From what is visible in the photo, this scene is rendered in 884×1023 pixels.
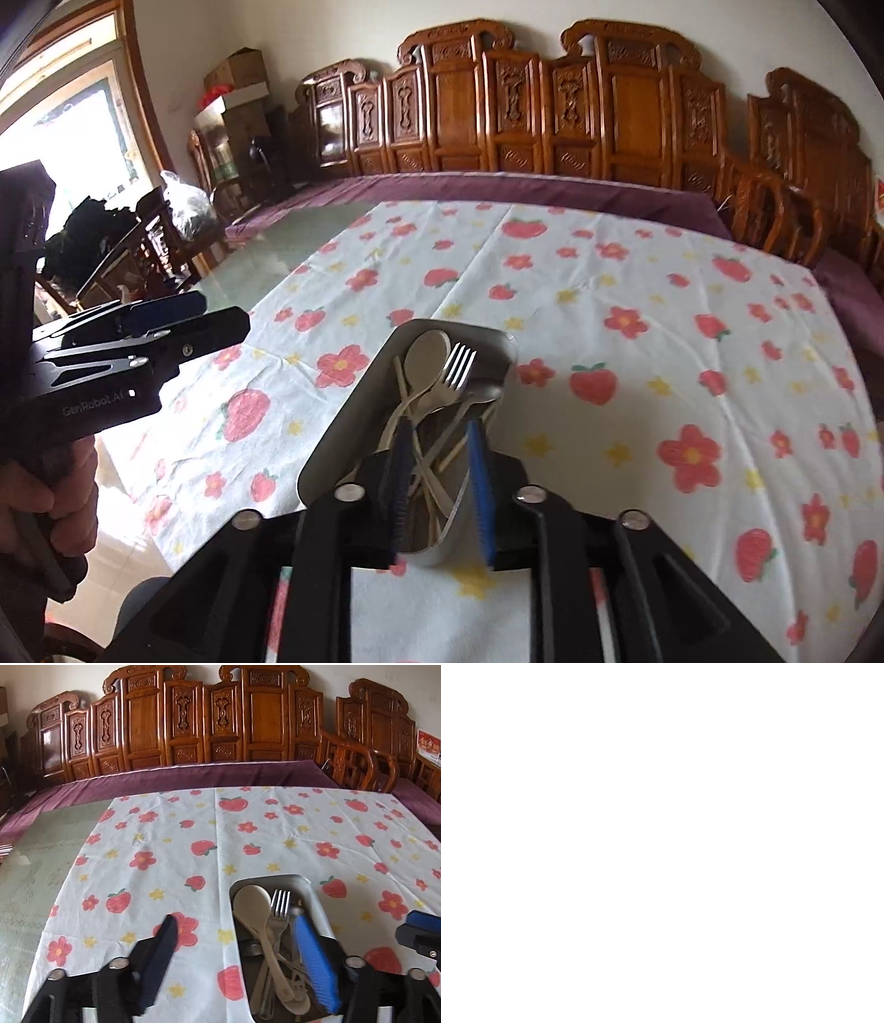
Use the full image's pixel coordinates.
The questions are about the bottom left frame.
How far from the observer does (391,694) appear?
3.183ft

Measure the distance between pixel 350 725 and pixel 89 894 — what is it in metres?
1.55

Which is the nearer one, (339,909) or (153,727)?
(339,909)

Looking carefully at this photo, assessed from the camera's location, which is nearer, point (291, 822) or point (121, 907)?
point (121, 907)

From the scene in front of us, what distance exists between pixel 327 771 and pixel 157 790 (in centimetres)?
87.6

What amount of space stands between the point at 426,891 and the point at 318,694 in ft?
4.07

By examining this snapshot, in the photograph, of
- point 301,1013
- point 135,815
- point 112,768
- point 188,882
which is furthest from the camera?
point 112,768

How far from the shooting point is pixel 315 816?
556mm

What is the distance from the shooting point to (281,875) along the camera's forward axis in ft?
1.07

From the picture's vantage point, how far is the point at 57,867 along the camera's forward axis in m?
0.44

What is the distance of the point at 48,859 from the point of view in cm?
46.9

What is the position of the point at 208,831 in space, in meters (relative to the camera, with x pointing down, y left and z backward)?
(-0.029, 0.027, -0.516)

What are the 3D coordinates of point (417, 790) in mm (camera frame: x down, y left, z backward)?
(-366, -1211, -1003)

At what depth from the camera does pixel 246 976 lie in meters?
0.26

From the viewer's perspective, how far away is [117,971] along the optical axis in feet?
0.24

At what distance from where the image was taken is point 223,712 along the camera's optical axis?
1136 millimetres

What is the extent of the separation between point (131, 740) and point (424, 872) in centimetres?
145.9
